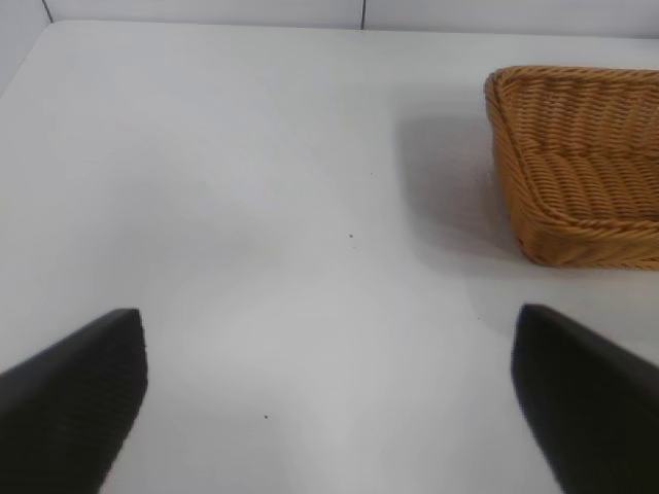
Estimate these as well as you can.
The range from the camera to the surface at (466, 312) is 416 mm.
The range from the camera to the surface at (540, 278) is 441 mm.
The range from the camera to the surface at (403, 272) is 438 mm.
